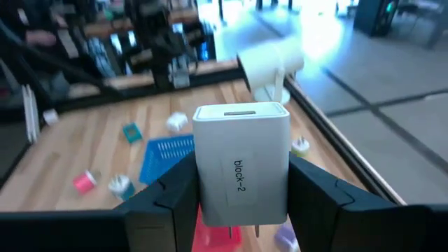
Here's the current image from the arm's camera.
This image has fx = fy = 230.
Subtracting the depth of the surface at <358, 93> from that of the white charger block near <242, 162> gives -1.9m.
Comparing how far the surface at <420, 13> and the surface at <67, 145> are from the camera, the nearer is the surface at <67, 145>.
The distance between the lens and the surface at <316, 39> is 3.0m.
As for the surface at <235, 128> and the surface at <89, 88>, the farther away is the surface at <89, 88>.
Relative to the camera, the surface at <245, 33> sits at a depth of 3.3m.
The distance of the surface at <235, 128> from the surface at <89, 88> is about 0.9m.
